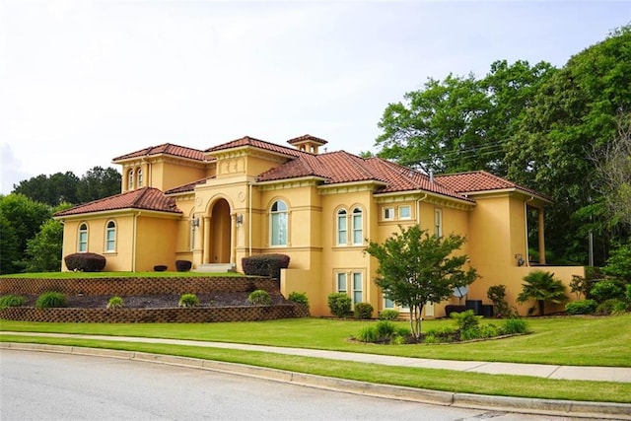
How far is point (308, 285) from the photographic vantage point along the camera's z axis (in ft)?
98.6

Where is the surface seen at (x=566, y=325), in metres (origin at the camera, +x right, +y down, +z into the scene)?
(8.79, 4.04, 21.53)

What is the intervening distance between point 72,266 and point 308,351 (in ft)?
78.3

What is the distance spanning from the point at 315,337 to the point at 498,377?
30.0 feet

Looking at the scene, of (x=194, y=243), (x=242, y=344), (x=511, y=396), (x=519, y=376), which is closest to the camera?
(x=511, y=396)

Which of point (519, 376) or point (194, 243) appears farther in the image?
point (194, 243)

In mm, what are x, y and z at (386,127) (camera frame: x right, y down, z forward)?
(6055, -7015, 52062)

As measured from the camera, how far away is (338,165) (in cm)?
3262

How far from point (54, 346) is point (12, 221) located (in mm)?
43265

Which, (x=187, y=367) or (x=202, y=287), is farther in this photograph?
(x=202, y=287)

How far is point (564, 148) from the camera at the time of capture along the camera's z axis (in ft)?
110

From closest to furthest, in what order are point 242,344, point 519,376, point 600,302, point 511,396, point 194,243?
point 511,396 < point 519,376 < point 242,344 < point 600,302 < point 194,243

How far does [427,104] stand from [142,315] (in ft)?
107

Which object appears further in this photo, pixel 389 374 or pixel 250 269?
pixel 250 269

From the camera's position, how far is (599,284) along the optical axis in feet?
88.7

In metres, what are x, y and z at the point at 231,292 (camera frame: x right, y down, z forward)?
(-3.85, 3.74, 28.08)

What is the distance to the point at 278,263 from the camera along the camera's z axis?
97.8 ft

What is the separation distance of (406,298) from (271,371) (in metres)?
7.41

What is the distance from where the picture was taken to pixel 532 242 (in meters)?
38.6

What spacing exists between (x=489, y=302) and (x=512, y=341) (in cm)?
1417

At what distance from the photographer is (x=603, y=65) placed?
107 feet

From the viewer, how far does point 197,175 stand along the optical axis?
137ft

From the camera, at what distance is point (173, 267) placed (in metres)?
36.8
